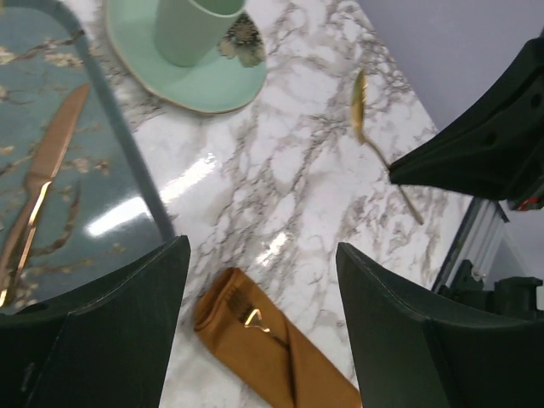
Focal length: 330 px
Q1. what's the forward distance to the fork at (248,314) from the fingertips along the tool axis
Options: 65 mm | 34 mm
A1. 65 mm

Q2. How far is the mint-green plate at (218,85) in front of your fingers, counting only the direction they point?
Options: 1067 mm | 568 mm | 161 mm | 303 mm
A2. 303 mm

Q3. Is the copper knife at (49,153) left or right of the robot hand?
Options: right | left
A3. left

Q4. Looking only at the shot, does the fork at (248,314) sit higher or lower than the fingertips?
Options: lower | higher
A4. lower

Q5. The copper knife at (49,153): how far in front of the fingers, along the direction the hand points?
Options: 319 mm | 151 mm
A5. 151 mm

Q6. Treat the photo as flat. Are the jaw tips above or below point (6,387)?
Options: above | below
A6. above

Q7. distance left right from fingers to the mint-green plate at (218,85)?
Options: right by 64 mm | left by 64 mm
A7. left by 64 mm

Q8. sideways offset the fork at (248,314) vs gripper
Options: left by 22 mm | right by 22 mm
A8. left by 22 mm

